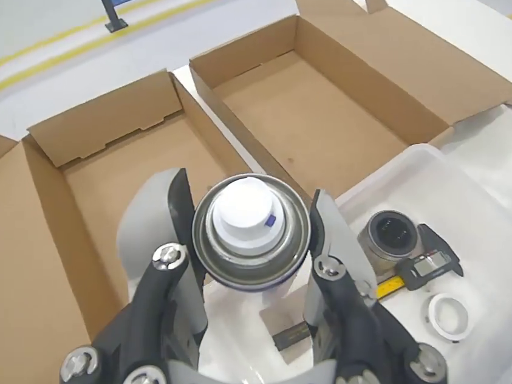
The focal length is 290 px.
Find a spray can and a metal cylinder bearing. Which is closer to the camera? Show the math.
Spray can: pixel (249, 240), depth ≈ 10.6 cm
Metal cylinder bearing: pixel (390, 240), depth ≈ 29.8 cm
Depths: 10.6 < 29.8
Answer: spray can
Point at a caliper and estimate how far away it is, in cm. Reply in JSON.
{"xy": [429, 267], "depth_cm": 32.4}
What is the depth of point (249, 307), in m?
0.323
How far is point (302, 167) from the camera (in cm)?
41.2
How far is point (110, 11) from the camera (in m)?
1.976
